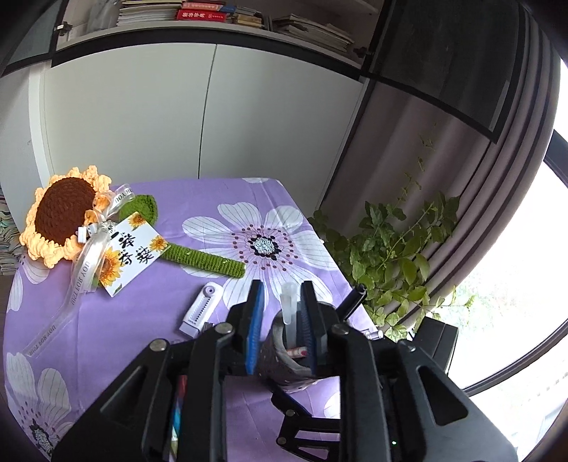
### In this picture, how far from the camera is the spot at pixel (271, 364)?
I'd estimate 15.3 cm.

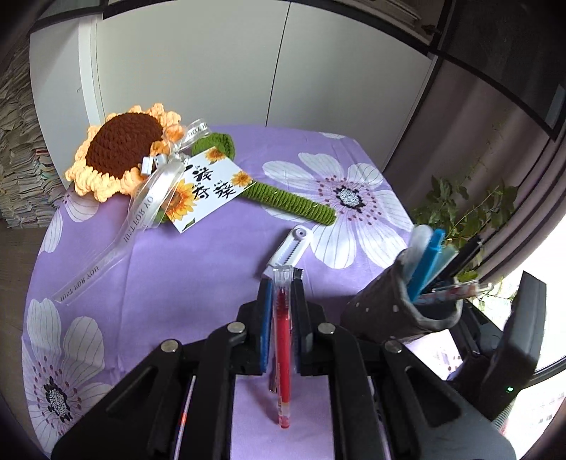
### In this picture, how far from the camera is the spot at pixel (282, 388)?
I'd estimate 10.8 cm.

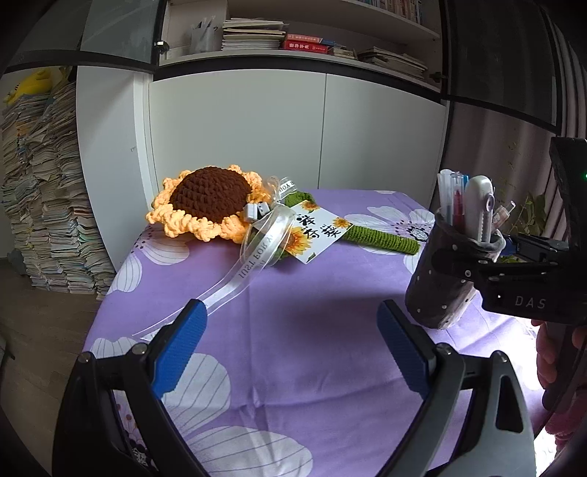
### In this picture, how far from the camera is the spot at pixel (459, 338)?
I'd estimate 17.4 cm.

